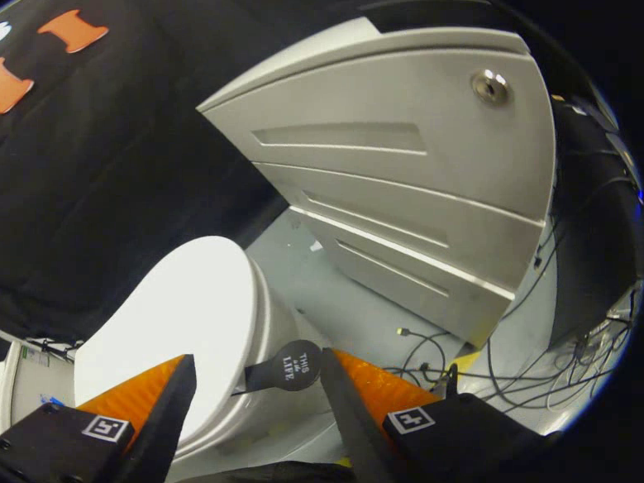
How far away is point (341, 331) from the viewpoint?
49.1 cm

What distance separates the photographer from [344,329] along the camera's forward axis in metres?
0.49

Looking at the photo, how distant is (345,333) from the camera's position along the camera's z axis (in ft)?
1.59

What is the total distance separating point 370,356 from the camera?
436 millimetres

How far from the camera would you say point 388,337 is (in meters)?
0.45

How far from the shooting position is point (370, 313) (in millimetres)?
489

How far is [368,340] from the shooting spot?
45.8cm

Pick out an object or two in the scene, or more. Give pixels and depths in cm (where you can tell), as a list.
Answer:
- round metal lock (492,86)
- white toilet lid (182,316)
- grey cabinet (405,175)
- pale floor (347,299): 53.1 cm
- bowl (269,428)

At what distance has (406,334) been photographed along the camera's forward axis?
432mm
